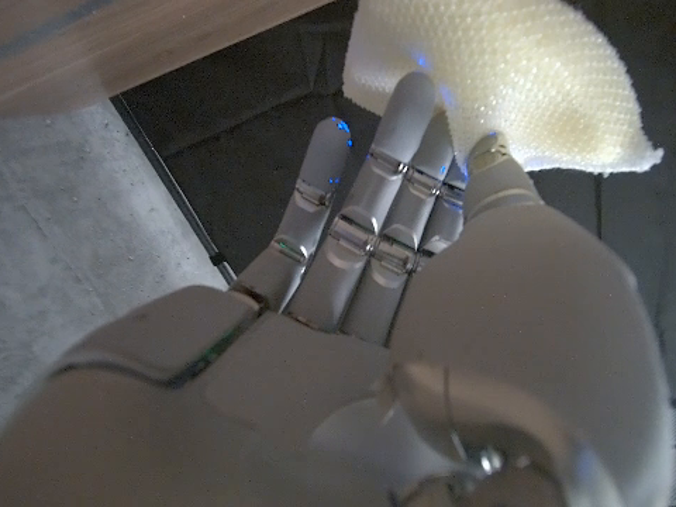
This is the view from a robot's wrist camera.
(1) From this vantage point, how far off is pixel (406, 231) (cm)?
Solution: ~11.0 cm
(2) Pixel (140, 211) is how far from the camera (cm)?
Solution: ~68.5 cm
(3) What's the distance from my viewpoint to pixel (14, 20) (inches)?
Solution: ~11.5 in
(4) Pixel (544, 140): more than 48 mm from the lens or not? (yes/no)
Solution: yes
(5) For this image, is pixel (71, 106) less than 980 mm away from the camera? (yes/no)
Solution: yes
